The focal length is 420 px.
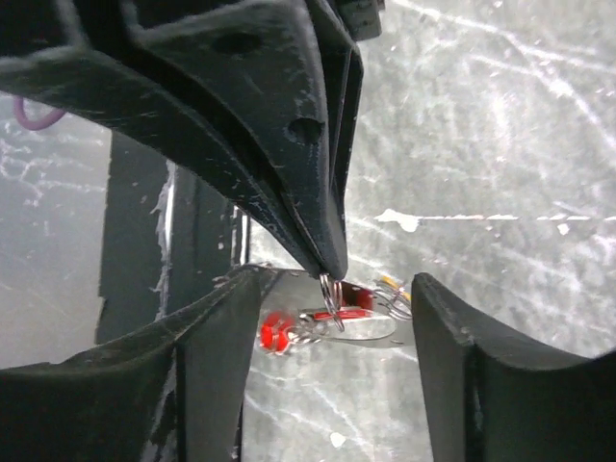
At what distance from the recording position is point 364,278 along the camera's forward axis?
0.331 metres

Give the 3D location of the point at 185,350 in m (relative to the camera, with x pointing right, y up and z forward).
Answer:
(-0.024, -0.023, 0.085)

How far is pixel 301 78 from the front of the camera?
7.4 centimetres

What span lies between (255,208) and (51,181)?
0.321 meters

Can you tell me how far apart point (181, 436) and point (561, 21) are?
1.381 ft

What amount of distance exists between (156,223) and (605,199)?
0.368 metres

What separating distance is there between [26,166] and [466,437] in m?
0.411

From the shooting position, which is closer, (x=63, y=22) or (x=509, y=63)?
(x=63, y=22)

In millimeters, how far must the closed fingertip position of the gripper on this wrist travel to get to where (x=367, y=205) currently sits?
198

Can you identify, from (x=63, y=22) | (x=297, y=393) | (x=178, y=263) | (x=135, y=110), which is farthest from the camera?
(x=178, y=263)

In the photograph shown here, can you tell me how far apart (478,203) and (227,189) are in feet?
0.881

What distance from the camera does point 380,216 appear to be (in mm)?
337

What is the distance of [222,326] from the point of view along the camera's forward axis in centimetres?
10.7

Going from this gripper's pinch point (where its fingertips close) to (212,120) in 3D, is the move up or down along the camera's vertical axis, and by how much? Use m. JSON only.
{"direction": "up", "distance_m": 0.041}

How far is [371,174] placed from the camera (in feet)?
1.124

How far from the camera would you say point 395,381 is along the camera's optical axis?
317 mm

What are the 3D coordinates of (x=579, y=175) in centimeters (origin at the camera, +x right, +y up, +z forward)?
(22.4, 4.6, 32.1)

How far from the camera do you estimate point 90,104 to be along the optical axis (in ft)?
0.247

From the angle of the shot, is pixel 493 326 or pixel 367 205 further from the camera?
pixel 367 205

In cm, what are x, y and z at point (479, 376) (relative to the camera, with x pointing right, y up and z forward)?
(2.9, -2.4, 6.7)

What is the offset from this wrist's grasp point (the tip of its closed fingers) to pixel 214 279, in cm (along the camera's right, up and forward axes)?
(-8.4, -2.1, 19.5)

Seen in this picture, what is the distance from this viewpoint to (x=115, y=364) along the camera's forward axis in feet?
0.235

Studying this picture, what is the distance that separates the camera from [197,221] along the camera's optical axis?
0.352 meters

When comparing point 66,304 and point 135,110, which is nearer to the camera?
point 135,110

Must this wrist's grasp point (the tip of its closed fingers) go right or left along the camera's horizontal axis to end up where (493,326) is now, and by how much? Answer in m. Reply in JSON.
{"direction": "right", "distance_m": 0.031}

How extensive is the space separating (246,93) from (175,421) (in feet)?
0.203

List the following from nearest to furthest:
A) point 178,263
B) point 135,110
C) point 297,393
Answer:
point 135,110 < point 297,393 < point 178,263
